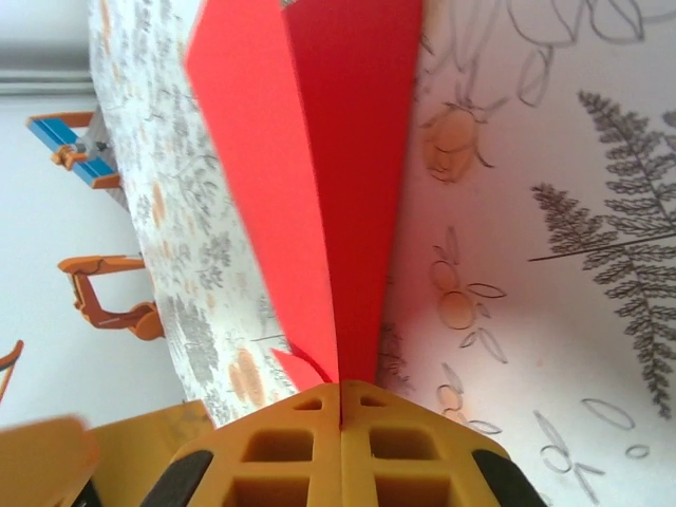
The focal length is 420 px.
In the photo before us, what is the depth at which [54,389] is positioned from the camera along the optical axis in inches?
22.96

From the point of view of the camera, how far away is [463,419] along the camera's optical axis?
4.79 inches

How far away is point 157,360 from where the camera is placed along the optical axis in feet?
2.161

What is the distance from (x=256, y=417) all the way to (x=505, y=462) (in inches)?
1.65

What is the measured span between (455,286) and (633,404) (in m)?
0.046

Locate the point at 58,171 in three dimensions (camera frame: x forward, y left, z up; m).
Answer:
(0.642, 0.437, 0.126)

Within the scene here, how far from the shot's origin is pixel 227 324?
312 mm

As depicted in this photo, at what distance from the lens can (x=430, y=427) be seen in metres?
0.071

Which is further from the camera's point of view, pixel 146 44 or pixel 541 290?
pixel 146 44

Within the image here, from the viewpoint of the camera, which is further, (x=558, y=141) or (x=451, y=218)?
(x=451, y=218)

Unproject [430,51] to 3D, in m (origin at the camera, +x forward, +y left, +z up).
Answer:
(0.101, -0.022, 0.049)

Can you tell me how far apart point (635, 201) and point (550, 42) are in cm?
3.3

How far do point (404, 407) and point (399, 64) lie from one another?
0.080m

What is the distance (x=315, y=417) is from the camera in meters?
0.075

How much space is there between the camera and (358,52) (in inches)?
3.82

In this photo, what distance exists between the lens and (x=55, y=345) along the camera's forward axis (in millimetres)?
594

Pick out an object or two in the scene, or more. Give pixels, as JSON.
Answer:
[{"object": "folded layers", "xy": [318, 158]}]

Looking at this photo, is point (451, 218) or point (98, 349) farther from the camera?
point (98, 349)
